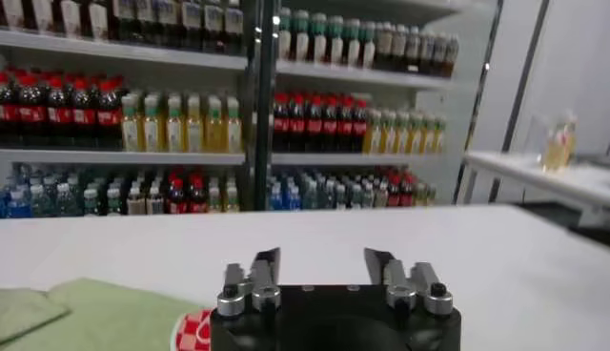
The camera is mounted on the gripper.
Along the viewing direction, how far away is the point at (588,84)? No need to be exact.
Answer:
about 262 cm
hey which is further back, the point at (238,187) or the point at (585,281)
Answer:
the point at (238,187)
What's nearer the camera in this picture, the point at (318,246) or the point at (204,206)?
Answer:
the point at (318,246)
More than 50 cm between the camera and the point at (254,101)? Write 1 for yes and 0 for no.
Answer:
1
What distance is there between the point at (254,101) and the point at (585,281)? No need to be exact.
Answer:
about 98 cm
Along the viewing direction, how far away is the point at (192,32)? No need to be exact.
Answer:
about 111 cm
